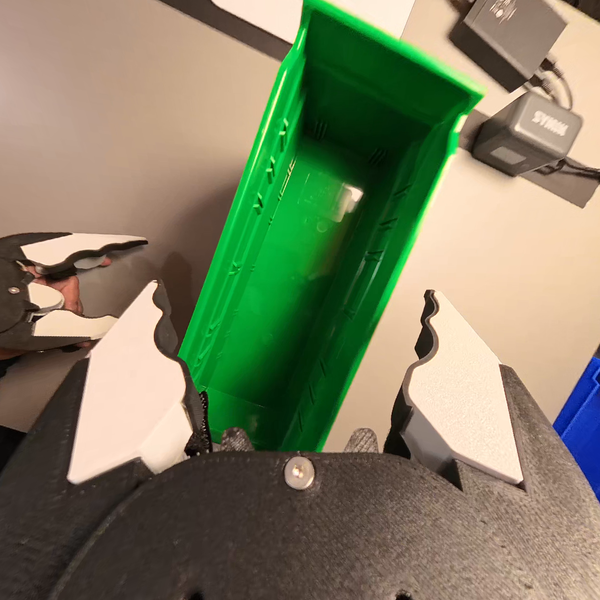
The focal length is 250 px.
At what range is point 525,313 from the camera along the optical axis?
1.165 feet

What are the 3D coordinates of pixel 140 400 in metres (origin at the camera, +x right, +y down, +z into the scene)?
(-0.042, 0.027, 0.067)

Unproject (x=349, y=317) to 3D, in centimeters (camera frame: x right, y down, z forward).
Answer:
(3.6, 1.3, 18.2)

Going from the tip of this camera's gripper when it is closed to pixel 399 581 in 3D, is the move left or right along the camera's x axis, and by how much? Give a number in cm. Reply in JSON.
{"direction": "right", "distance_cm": 1.7}

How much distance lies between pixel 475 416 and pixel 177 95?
0.399 meters

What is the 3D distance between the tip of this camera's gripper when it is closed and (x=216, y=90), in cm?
28.7

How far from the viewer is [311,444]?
0.172m

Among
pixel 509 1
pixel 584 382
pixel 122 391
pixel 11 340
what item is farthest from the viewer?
pixel 584 382

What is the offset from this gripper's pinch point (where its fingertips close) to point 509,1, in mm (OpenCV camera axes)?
(227, -307, 118)

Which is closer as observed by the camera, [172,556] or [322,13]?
[172,556]

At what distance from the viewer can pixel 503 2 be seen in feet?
0.890

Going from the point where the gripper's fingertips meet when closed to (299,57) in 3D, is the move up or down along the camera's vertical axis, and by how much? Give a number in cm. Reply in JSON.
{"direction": "up", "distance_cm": 11.9}

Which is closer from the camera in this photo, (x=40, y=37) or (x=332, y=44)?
(x=332, y=44)

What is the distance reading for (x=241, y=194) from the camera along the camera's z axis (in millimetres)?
136

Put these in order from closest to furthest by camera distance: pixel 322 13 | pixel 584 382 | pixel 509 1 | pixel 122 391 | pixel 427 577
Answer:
pixel 427 577 < pixel 122 391 < pixel 322 13 < pixel 509 1 < pixel 584 382

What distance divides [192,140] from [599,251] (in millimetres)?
558

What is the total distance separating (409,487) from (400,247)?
12.9 cm

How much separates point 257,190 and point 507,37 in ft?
1.181

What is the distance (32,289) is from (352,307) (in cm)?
30.2

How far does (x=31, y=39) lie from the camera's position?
0.910ft

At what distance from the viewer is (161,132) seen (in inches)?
11.76

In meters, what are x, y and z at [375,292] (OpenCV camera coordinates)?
(0.048, -0.005, 0.160)

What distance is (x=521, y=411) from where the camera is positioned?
0.068 m

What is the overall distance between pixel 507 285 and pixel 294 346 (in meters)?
0.314

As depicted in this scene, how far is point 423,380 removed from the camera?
75mm

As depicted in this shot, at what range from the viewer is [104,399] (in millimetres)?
67

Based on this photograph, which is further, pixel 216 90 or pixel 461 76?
pixel 216 90
